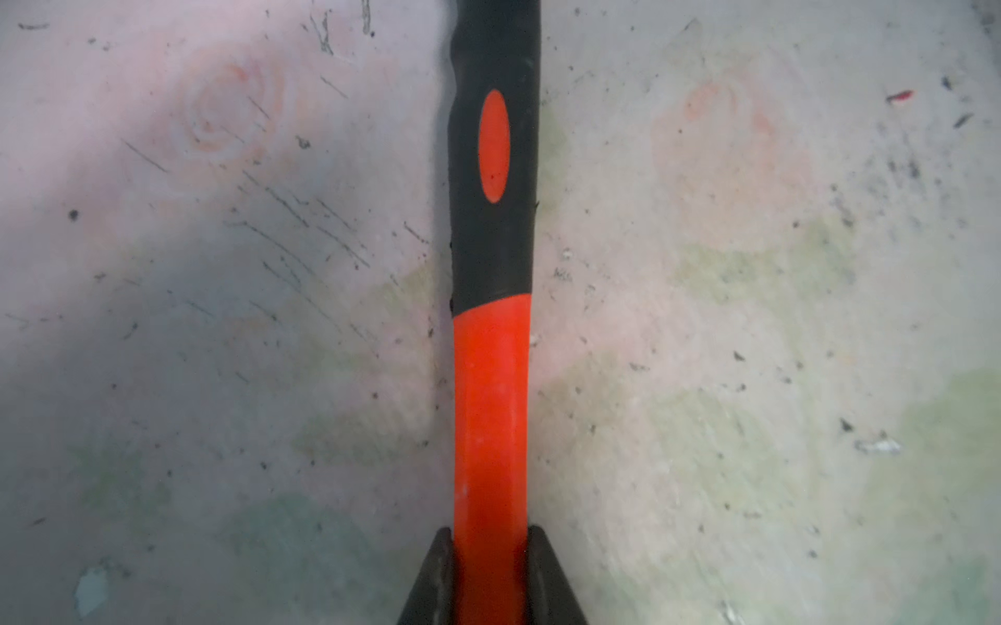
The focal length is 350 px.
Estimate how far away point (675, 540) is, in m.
0.095
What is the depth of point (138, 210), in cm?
10.4
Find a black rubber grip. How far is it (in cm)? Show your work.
Position in the image: (495, 40)
Endpoints: (449, 156), (537, 158)
Size in pixels = √((537 − 449)² + (158 − 156)²) = 88 px
Actual size ≈ 2.3 cm
Depth = focal length × actual size ÷ size in pixels = 350 × 2.3 ÷ 88 = 9.1 cm
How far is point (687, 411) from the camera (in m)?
0.096
